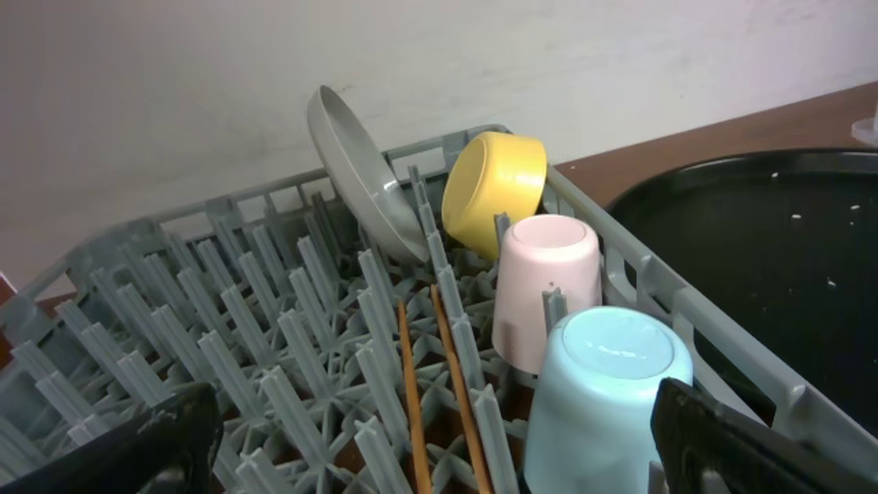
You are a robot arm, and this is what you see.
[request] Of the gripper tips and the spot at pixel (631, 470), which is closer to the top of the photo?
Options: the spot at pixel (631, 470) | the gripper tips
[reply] the gripper tips
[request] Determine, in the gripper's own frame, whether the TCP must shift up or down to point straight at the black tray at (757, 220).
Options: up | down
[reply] down
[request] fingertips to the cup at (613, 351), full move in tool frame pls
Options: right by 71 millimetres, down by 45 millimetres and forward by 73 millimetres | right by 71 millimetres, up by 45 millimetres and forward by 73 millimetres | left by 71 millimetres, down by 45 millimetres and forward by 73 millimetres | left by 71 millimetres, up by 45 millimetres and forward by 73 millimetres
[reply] right by 71 millimetres, down by 45 millimetres and forward by 73 millimetres
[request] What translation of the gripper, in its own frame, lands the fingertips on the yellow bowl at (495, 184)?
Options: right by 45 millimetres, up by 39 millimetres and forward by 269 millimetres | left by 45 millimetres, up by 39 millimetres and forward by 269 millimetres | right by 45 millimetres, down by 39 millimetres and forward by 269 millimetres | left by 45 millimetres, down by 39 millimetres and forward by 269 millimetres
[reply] right by 45 millimetres, down by 39 millimetres and forward by 269 millimetres
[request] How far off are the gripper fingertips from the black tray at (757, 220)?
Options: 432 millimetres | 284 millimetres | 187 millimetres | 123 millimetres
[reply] 432 millimetres
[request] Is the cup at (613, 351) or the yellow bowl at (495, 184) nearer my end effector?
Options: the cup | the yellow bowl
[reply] the cup
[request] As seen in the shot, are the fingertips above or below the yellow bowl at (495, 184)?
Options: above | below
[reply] below
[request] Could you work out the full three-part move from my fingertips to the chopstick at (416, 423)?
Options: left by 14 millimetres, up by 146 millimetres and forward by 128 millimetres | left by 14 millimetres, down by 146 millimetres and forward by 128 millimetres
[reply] left by 14 millimetres, down by 146 millimetres and forward by 128 millimetres
